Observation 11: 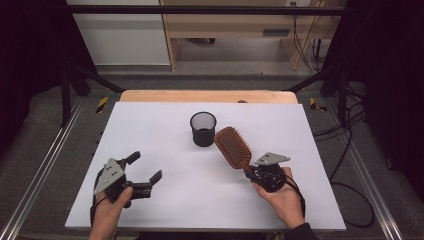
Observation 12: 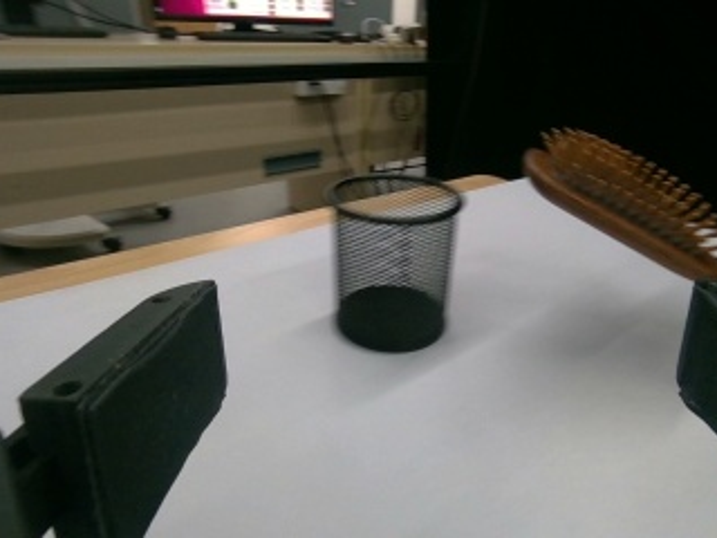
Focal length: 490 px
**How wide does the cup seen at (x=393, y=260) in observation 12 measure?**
73 millimetres, roughly.

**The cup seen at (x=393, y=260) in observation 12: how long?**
Approximately 123 millimetres.

